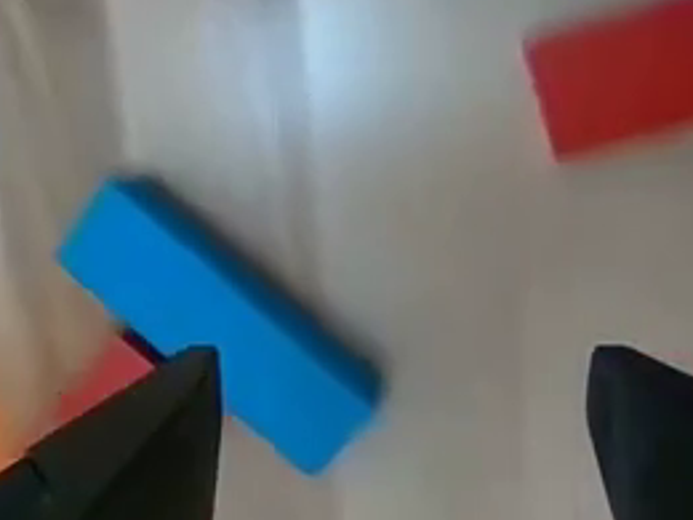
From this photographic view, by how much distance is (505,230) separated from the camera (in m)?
0.185

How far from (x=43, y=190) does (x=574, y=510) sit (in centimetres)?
14.2

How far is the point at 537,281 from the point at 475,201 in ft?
0.071

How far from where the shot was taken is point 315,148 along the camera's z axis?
18.8 cm

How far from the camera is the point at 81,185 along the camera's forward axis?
0.198 meters

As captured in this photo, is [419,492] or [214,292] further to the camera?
[419,492]

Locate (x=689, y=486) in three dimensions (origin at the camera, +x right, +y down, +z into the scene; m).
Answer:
(0.032, 0.021, 0.082)

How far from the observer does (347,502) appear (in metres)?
0.205

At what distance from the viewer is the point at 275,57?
184mm

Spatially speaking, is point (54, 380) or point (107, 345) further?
point (54, 380)

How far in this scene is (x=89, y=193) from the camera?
0.651 feet

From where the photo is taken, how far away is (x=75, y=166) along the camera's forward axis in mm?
197

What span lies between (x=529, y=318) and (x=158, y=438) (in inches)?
4.82

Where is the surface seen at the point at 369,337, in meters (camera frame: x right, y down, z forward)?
(0.005, 0.017, 0.195)

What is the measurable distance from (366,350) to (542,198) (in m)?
0.051

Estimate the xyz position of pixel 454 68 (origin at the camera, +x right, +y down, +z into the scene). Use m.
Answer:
(0.022, -0.040, 0.179)

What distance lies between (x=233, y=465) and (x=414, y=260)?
2.66 inches

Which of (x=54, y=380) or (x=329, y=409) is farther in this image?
(x=54, y=380)

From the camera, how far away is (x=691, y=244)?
0.179 metres

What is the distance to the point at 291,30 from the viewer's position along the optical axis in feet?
0.599

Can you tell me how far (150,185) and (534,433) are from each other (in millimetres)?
102
